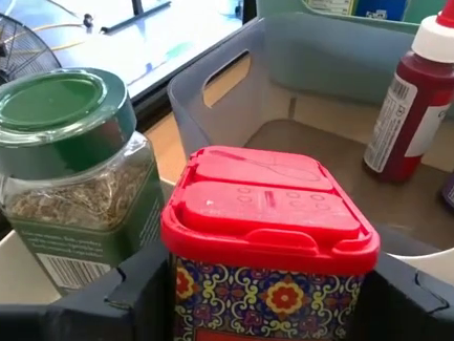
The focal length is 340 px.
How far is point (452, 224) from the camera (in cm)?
20.6
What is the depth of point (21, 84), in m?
0.105
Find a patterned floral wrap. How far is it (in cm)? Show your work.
Pixel: (264, 304)
Edges: (175, 312), (351, 312)
Apparent span = 351 - 175 = 176 px
Actual span ≈ 3.8 cm
Depth = focal length × actual span / apparent span = 340 × 3.8 / 176 = 7.3 cm
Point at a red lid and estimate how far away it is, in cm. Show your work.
Pixel: (262, 213)
Edges: (170, 201), (364, 218)
Apparent span = √((364 - 170)² + (218 - 201)²) = 195 px
Actual span ≈ 4.3 cm
Depth = focal length × actual span / apparent span = 340 × 4.3 / 195 = 7.5 cm
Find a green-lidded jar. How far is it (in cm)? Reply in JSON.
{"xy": [64, 146], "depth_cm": 8.9}
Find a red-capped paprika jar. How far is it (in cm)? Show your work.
Pixel: (272, 239)
Edges: (173, 257), (376, 257)
Apparent span = 376 - 173 = 203 px
Actual span ≈ 4.1 cm
Depth = focal length × actual span / apparent span = 340 × 4.1 / 203 = 6.9 cm
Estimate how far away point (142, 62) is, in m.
2.219
